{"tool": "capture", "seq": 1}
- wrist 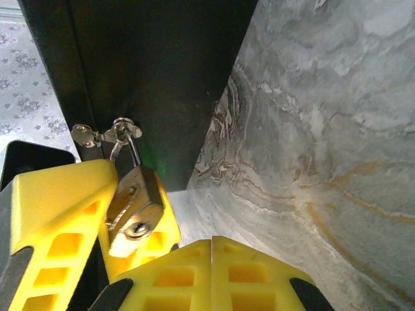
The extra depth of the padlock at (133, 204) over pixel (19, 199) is 2.1 cm.
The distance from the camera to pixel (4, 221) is 8.8 cm.
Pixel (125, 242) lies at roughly 11.2 cm from the camera.
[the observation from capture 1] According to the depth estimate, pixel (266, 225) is 11.0 cm from the camera.
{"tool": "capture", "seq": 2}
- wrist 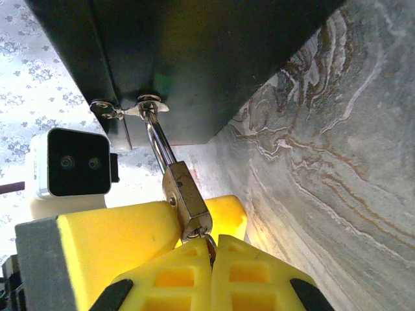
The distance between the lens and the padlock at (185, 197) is 10.3 cm.
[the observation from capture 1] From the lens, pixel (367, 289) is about 6.4 cm away.
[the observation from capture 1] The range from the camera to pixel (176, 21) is 10.3 cm.
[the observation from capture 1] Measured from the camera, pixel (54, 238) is 8.9 cm away.
